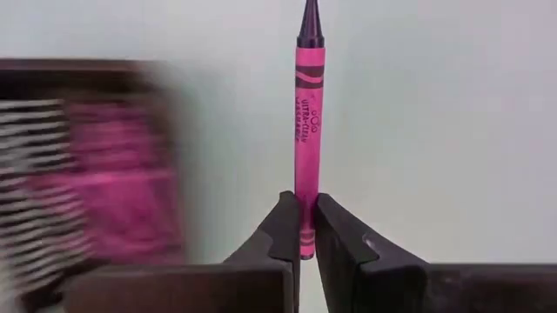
Q1. the camera and point (273,91) less than 70 millimetres apart?
A. Yes
B. No
A1. B

Q2. Tell me: point (341,70) or the pink crayon at (309,130), which is nearer the camera?
A. point (341,70)
B. the pink crayon at (309,130)
A2. B

Q3. distance from camera to point (459,16)?
A. 160 millimetres
B. 514 millimetres
C. 89 millimetres
D. 286 millimetres
A3. A

Q4. how far away is point (529,206) from the camera in this shot
A. 327 millimetres
B. 192 millimetres
A4. B

Q5. how far away is point (81,259) from the camera in this shot
A. 188 millimetres
B. 371 millimetres
A5. A

Q6. Which one is more distant from the lens: point (209,237) or point (378,250)?
A. point (378,250)
B. point (209,237)
A6. B

Q7. How far do you reckon the pink crayon at (309,130) is from point (209,237)?
A. 142 millimetres
B. 85 millimetres
A7. A

Q8. Calculate the distance from point (341,70) to point (273,91).
A. 146 millimetres
B. 43 millimetres
C. 79 millimetres
A8. B

